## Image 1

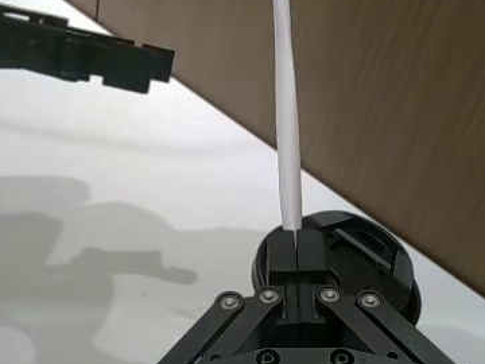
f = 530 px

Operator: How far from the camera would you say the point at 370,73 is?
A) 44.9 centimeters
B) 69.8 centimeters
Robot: A
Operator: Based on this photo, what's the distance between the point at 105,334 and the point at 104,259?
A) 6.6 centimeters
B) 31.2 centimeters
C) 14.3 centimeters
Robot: A
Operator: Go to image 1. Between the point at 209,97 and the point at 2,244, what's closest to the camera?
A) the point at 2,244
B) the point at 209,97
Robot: A
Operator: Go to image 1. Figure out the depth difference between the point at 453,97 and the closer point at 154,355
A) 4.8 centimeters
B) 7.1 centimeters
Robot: B
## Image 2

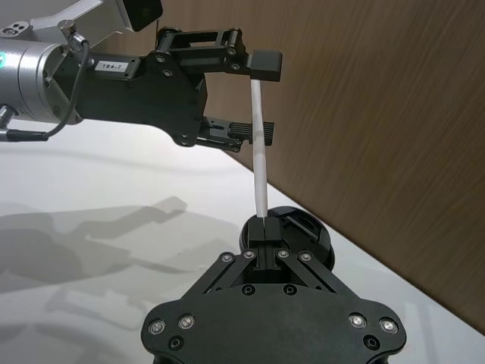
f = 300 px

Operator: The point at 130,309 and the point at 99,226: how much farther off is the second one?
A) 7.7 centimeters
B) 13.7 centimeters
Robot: A
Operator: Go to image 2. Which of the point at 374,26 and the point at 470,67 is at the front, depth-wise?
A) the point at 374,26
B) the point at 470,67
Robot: B
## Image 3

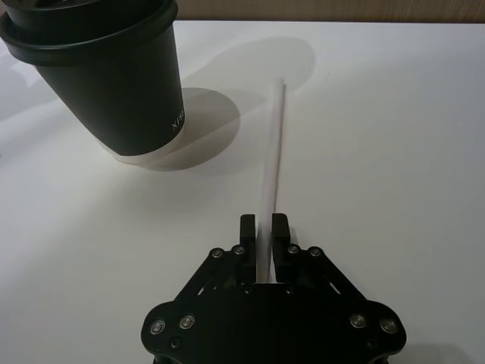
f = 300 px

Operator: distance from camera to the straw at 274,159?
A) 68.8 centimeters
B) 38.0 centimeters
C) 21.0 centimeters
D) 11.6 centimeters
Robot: C
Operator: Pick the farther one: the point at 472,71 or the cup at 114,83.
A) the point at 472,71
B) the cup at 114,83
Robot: A
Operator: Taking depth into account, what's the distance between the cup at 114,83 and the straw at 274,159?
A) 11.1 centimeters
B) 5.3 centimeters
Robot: A
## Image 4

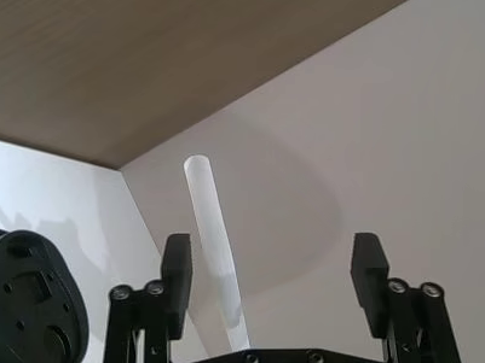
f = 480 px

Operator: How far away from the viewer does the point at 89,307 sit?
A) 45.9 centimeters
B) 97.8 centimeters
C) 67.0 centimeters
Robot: A
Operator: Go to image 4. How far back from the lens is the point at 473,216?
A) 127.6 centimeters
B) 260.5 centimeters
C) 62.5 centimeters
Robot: C
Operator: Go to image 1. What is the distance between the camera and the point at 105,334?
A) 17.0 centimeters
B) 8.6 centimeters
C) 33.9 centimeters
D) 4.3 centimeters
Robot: C
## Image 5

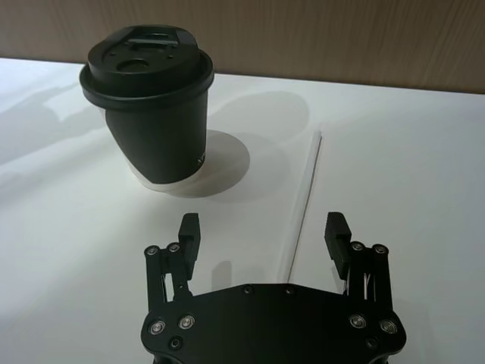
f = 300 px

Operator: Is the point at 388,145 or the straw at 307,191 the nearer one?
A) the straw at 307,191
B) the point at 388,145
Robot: A
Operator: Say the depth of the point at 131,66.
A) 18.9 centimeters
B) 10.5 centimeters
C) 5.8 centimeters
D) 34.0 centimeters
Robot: A
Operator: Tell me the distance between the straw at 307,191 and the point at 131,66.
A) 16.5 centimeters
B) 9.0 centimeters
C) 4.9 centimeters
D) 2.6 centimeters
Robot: A
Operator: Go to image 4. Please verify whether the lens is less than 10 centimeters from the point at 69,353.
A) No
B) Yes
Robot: A
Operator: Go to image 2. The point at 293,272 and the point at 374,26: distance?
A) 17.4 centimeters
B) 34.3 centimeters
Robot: B
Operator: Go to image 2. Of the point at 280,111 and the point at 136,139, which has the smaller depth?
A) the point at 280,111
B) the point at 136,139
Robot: A
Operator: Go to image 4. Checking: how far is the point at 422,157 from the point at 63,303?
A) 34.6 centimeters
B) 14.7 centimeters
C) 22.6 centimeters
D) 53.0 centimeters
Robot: D
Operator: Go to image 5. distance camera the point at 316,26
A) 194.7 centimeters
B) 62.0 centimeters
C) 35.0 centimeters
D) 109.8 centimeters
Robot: C
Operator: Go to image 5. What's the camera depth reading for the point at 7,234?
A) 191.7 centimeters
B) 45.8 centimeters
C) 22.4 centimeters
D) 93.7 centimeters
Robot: C
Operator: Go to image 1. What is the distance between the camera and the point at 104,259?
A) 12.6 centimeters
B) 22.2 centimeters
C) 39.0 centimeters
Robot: C
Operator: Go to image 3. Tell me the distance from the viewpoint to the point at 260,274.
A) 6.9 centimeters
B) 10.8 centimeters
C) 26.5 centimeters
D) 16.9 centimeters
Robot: D
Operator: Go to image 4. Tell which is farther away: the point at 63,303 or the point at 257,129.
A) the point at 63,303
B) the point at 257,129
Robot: B
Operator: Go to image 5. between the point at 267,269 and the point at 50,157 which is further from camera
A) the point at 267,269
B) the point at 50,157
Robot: B
